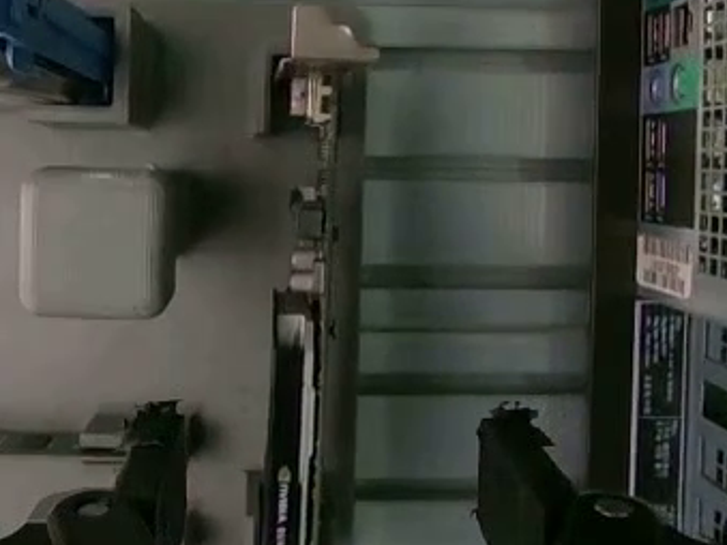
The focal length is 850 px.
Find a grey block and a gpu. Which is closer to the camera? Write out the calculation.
Grey block: pixel (99, 245), depth ≈ 16.1 cm
Gpu: pixel (292, 460), depth ≈ 22.9 cm
Compare the depths: 16.1 < 22.9
Closer: grey block
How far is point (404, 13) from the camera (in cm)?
30.5
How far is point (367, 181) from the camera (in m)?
0.31
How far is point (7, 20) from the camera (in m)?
0.15
